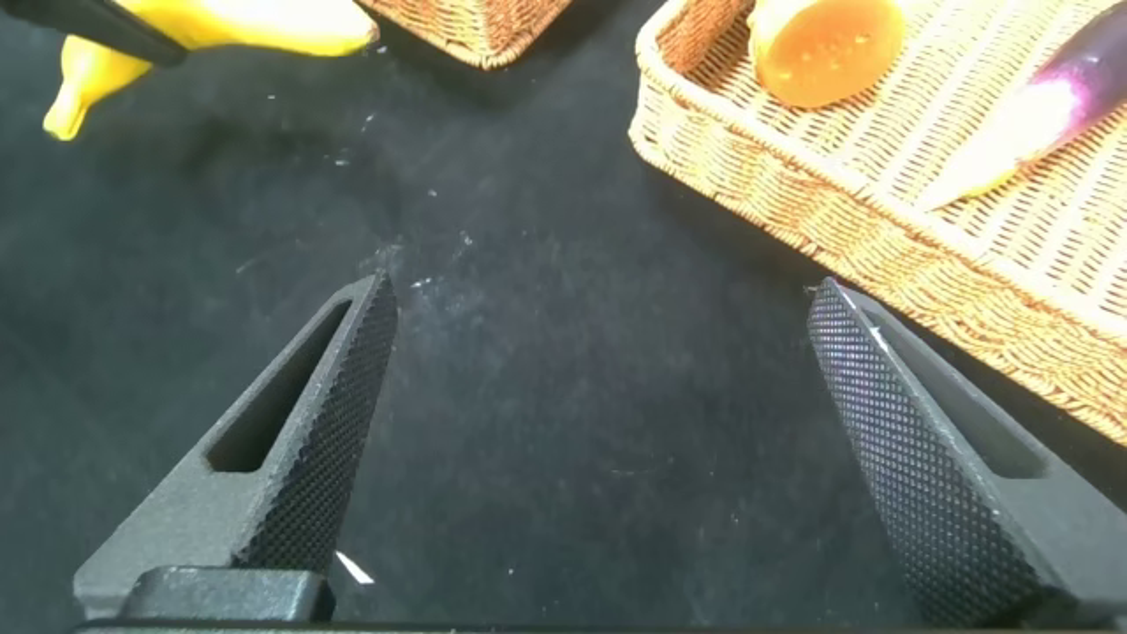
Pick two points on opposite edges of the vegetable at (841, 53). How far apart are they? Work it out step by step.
True size ≈ 7.5 cm
Endpoints: (752, 53), (898, 53)
Apparent size = 898 - 752 = 146 px
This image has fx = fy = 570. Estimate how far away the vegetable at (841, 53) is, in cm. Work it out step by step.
Distance = focal length · true size / apparent size = 570 · 7.5 / 146 = 29.3 cm
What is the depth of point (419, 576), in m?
0.27
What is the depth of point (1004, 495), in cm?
7.4
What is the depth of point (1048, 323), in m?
0.24
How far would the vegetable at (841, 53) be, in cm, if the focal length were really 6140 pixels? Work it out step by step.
Distance = focal length · true size / apparent size = 6140 · 7.5 / 146 = 315.4 cm
